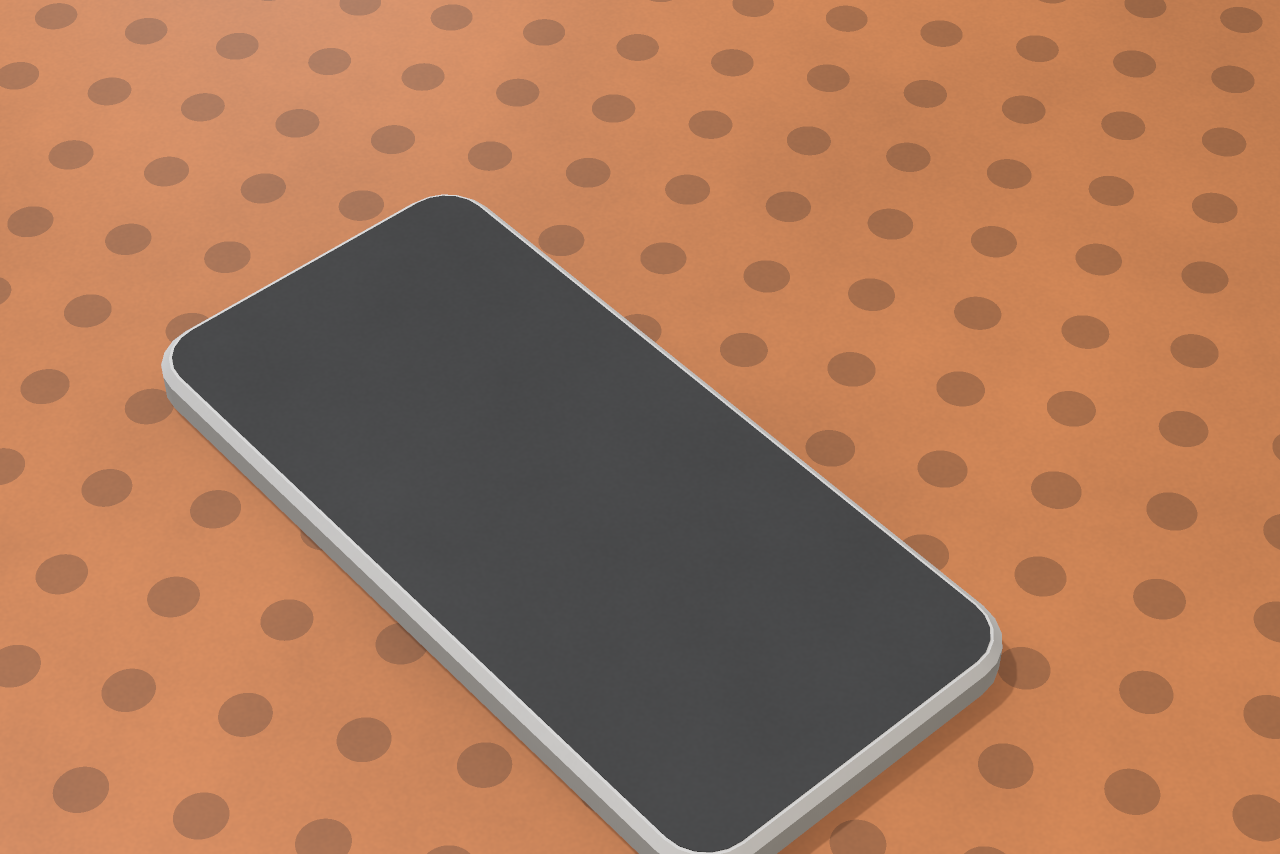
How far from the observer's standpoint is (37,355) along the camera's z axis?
44.9 cm

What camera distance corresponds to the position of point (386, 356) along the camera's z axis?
43.8 centimetres

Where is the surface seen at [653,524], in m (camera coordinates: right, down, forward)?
(0.002, 0.016, 0.412)

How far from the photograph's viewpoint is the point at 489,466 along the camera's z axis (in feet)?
1.380

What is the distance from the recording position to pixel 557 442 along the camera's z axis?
0.424 meters

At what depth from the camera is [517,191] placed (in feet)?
1.572

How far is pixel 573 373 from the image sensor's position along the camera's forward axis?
0.435m

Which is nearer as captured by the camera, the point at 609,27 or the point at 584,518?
the point at 584,518

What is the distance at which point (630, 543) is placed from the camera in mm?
410

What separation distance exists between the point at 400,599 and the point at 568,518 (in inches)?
1.22

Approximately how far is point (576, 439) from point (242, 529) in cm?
5.7

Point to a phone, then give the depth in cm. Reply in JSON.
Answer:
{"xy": [584, 531], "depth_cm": 41.1}

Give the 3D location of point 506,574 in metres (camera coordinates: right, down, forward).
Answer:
(-0.021, 0.023, 0.405)

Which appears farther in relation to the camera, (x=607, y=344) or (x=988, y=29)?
(x=988, y=29)

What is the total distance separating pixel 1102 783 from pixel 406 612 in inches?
4.38

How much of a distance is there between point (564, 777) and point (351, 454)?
2.80 inches

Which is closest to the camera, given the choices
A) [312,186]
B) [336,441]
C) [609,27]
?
[336,441]

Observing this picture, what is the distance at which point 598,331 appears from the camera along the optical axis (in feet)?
1.451
